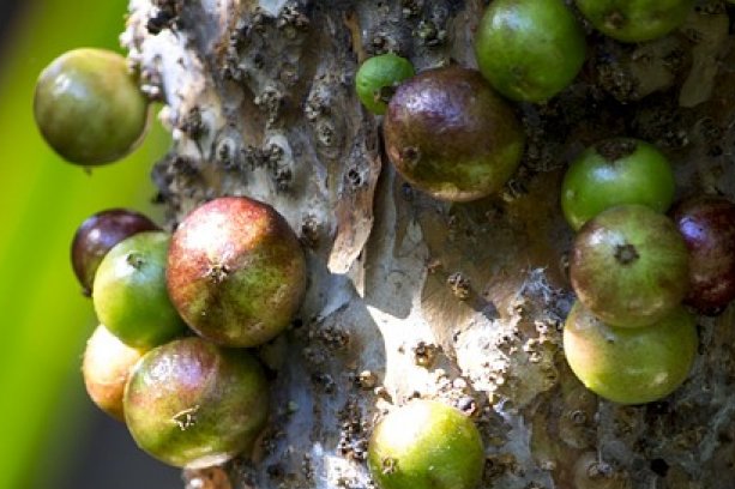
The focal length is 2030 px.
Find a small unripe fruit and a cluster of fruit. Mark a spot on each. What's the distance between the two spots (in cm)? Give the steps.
Small unripe fruit: pixel (235, 271), depth ≈ 30.0 cm
Cluster of fruit: pixel (645, 270), depth ≈ 27.9 cm
Gap in the image plane ≈ 5.7 cm
Depth gap = 30.0 − 27.9 = 2.1 cm
Straight-line distance = √(gap in the image plane² + depth gap²) = √(5.7² + 2.1²) = 6.1 cm
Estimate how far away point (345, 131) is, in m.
0.31
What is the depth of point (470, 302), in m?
0.30
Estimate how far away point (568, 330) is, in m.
0.29
